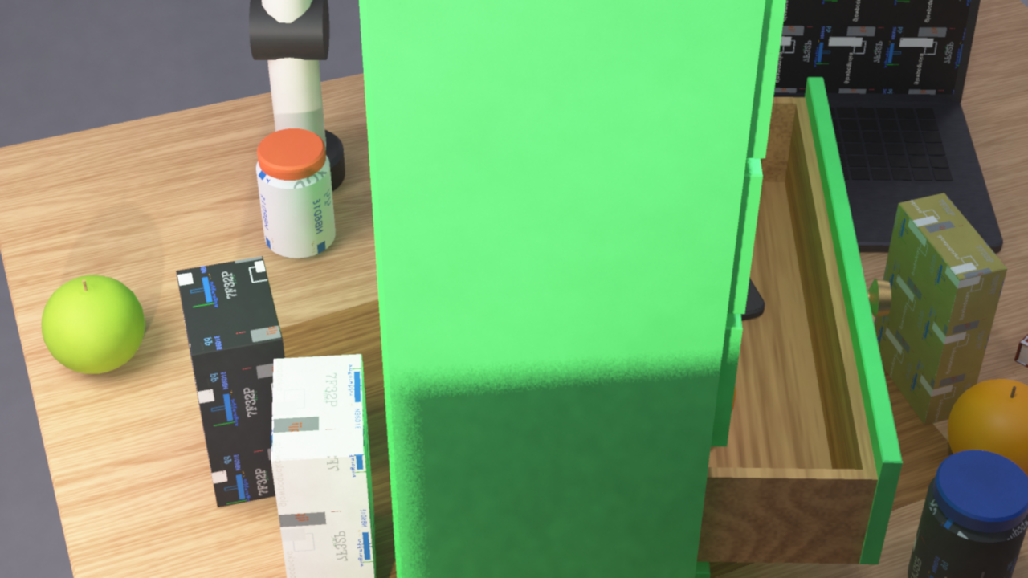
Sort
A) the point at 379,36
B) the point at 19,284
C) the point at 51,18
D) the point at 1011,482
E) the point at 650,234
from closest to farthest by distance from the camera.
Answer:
the point at 379,36, the point at 650,234, the point at 1011,482, the point at 19,284, the point at 51,18

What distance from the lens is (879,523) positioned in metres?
1.066

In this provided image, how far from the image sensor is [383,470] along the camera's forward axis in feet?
4.295

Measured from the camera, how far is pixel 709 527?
1075mm

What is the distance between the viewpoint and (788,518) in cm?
106.8

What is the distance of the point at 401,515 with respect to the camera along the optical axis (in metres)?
1.052

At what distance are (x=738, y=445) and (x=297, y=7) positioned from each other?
0.548m

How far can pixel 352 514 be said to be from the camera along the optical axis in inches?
44.61

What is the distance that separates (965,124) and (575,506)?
758 millimetres

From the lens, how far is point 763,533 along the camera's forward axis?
107.8 cm

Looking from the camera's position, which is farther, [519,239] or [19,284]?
[19,284]

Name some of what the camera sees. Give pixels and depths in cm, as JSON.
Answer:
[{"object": "box", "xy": [234, 372], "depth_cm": 119.3}]

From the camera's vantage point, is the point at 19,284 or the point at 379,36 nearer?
the point at 379,36

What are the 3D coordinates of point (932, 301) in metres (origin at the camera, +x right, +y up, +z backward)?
(0.317, -0.009, -1.289)

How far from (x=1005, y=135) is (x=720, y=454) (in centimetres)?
62.9

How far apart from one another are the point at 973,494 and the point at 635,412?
11.77 inches

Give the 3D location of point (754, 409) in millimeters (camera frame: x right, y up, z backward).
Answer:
(169, -85, -1194)

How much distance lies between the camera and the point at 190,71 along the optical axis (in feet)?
10.912
